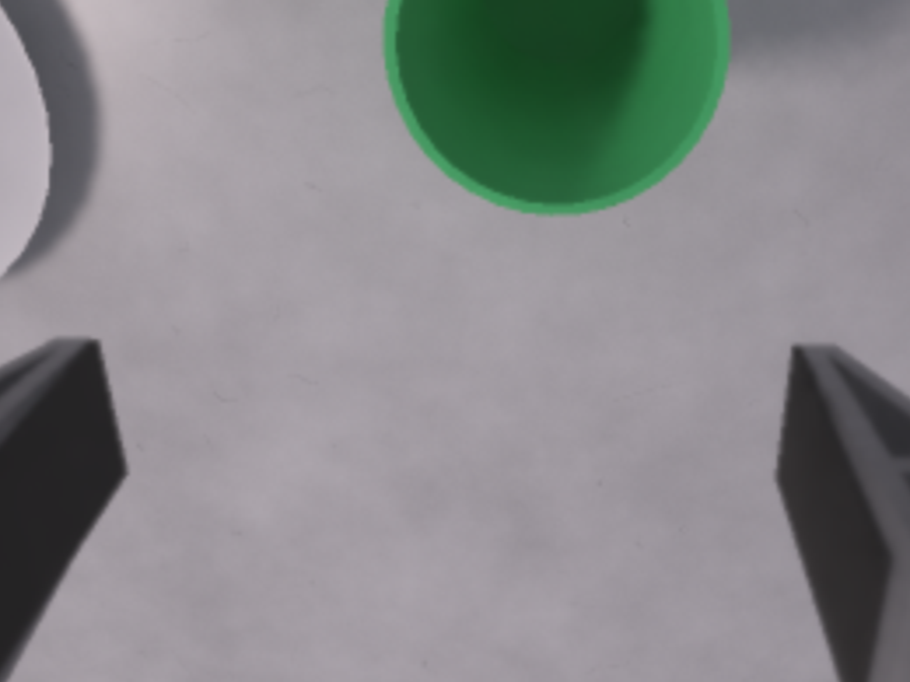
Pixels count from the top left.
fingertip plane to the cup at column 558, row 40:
9.9 inches
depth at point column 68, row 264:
15.2 inches
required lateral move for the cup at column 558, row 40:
Right
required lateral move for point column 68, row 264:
Left
